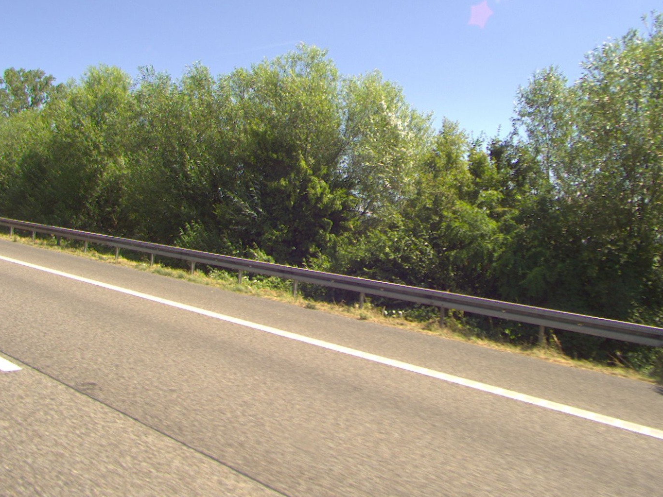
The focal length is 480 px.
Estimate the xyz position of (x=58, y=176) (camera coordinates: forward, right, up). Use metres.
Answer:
(25.09, -14.08, 3.59)

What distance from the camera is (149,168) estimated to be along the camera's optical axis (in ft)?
67.7

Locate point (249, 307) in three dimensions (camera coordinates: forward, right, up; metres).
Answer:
(9.75, -1.65, -1.16)

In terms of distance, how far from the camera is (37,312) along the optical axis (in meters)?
6.97

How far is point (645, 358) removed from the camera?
1031 centimetres

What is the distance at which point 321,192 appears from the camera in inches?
653

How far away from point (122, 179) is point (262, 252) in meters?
9.40

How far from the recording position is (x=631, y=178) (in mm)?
11015

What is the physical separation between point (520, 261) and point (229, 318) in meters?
7.60

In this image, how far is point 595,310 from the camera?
13796 mm

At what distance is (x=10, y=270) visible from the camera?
11.0 m

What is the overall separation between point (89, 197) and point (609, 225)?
22578 millimetres

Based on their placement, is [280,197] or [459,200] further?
[280,197]

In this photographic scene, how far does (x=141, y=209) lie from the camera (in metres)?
21.4

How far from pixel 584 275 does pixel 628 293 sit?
1034 millimetres

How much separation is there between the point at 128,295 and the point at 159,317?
6.96 ft

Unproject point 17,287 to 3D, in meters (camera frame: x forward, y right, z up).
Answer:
(8.83, -5.69, -0.68)

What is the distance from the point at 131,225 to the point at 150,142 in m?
5.42

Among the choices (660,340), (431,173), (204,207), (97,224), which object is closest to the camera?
(660,340)

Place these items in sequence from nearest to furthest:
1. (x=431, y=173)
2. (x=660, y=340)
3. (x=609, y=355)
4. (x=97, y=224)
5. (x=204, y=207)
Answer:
(x=660, y=340) → (x=609, y=355) → (x=431, y=173) → (x=204, y=207) → (x=97, y=224)

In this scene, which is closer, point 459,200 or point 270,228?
point 459,200

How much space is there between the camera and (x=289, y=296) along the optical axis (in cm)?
1241

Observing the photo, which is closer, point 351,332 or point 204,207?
point 351,332
